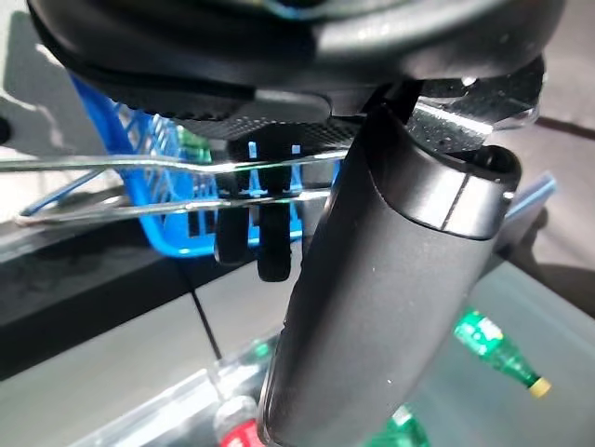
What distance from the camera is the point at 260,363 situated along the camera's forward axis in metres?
0.443

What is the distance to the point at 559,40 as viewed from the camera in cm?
71.1

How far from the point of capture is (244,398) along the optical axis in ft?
1.430

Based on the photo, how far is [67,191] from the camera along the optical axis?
643mm

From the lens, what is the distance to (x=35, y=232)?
1.876ft

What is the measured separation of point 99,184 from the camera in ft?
2.191

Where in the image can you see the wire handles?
(139,162)
